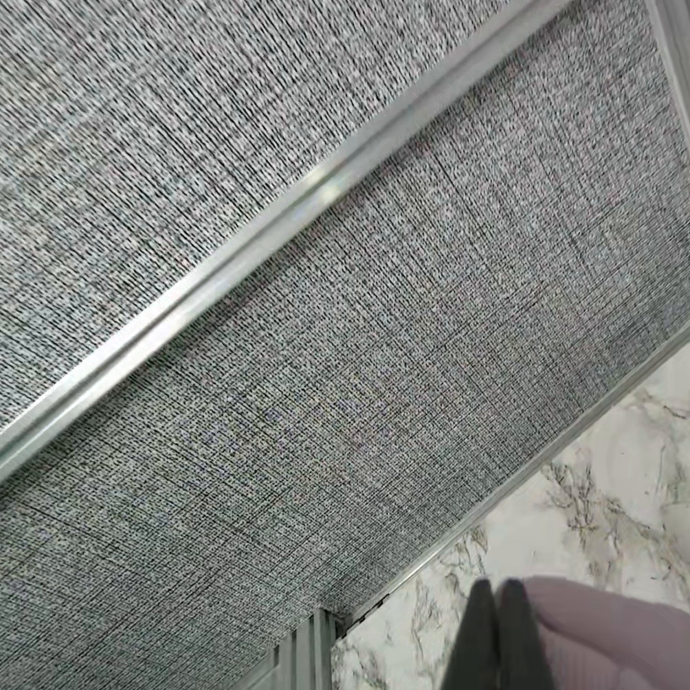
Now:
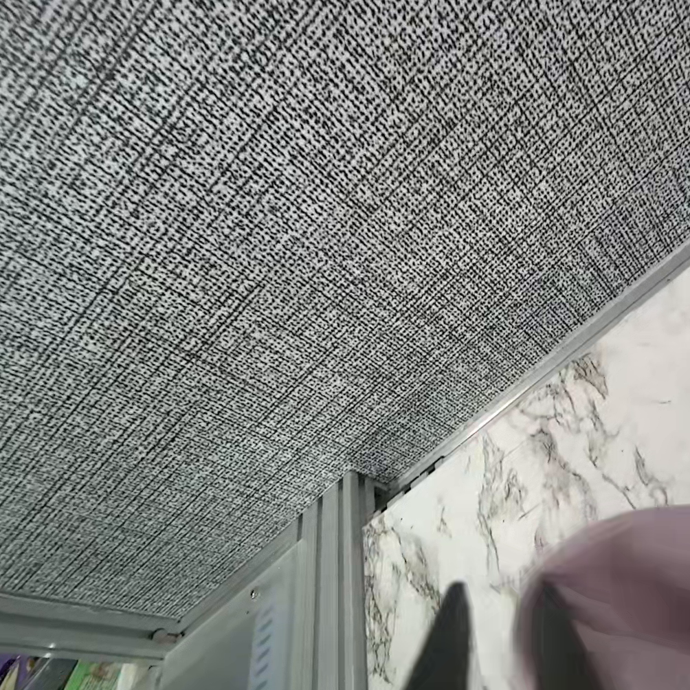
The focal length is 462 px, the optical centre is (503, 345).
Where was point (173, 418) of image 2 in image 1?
[212, 572]
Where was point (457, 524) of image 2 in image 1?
[398, 638]
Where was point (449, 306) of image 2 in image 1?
[399, 494]
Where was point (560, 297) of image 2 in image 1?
[467, 486]
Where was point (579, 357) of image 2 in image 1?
[475, 527]
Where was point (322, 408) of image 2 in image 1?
[310, 562]
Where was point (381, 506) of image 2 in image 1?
[341, 634]
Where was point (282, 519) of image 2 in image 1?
[262, 650]
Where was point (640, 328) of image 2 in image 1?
[506, 511]
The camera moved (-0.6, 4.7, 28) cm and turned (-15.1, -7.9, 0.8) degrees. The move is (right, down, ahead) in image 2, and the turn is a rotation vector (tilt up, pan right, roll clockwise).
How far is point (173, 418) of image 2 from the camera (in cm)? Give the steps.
In image 1: (212, 572)
Lens distortion: small, but non-square pixels can throw off triangulation
Depth by eye ≈ 35.4 cm
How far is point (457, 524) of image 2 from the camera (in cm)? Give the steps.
In image 1: (398, 638)
Lens distortion: small, but non-square pixels can throw off triangulation
Depth by eye ≈ 32.7 cm
